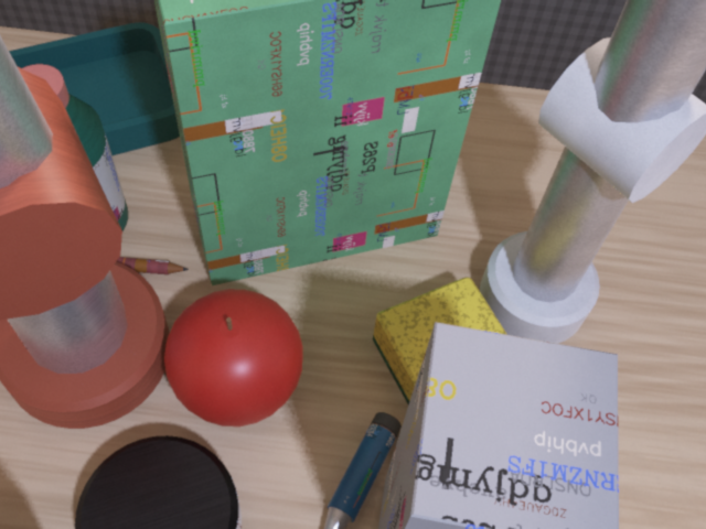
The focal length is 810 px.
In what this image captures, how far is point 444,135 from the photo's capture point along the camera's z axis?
1.517ft

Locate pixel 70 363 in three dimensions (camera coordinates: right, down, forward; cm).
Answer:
(-15.6, 5.5, 44.2)

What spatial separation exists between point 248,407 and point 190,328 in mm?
53

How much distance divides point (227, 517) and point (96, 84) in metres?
0.356

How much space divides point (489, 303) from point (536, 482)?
0.816 feet

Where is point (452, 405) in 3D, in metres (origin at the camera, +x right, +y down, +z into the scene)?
(0.035, 0.049, 0.283)

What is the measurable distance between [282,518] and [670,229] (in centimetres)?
33.3

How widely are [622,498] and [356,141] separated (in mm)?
256

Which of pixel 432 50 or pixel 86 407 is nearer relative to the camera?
pixel 432 50

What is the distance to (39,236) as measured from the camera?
0.325 metres

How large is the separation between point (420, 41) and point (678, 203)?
0.286 m

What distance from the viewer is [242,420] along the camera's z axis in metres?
0.443

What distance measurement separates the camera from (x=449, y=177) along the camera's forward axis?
501mm

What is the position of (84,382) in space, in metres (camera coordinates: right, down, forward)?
(-0.151, 0.067, 0.451)

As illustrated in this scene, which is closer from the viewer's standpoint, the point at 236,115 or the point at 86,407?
the point at 236,115

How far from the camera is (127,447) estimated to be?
43.4 centimetres

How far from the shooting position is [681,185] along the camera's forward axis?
59.5cm

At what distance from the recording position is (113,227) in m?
0.344

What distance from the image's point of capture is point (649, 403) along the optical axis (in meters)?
0.503

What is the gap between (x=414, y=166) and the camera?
480 millimetres
